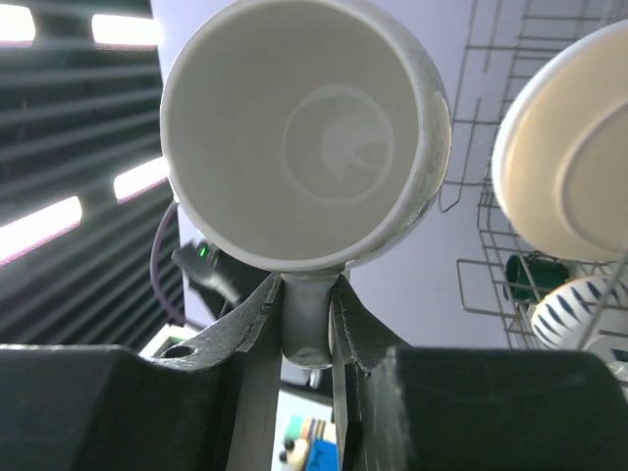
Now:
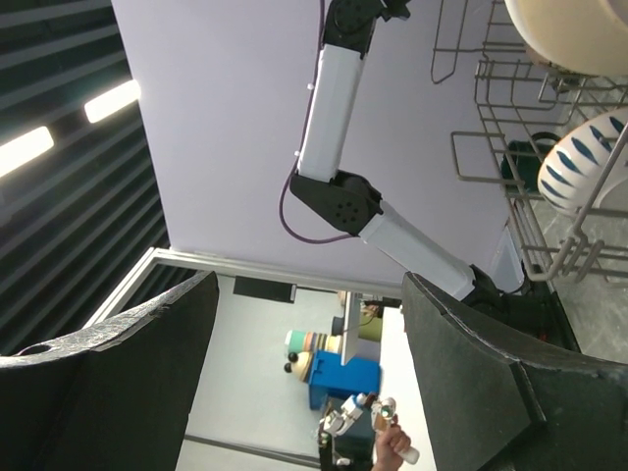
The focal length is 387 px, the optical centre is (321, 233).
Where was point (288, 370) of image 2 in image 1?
[284, 459]
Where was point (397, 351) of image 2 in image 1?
hidden
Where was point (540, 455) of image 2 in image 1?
on the gripper
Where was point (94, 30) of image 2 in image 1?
[132, 117]
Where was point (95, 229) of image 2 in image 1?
[105, 297]
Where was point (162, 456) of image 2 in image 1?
on the gripper
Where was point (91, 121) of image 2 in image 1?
[118, 196]
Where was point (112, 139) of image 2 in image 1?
[134, 212]
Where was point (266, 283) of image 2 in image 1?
hidden
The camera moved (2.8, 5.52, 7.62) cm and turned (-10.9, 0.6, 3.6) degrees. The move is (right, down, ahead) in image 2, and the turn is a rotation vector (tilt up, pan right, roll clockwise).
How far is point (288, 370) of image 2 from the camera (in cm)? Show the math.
Match in image 1: (284, 459)
Lens distortion: small
With the camera's turn undone = (284, 459) rotated by (10.9, -0.6, -3.6) degrees = (294, 371)
Parallax in x = 294 − 288 = 6 px, too small to triangulate
Depth by eye ≈ 284.3 cm
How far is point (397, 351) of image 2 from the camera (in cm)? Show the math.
Match in image 1: hidden, so can't triangulate
Depth by eye ≈ 247.5 cm
